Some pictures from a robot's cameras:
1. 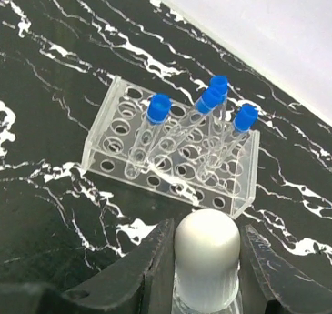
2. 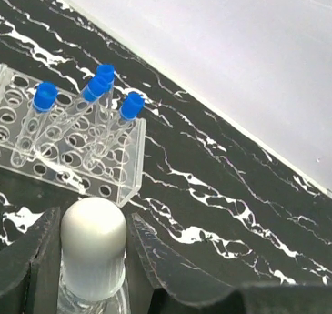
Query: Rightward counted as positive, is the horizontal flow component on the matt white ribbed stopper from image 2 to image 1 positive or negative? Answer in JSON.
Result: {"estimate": "positive"}
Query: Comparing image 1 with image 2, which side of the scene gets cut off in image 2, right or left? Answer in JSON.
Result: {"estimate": "left"}
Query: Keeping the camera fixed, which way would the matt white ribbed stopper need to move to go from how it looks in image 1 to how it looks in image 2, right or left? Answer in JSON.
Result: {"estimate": "left"}
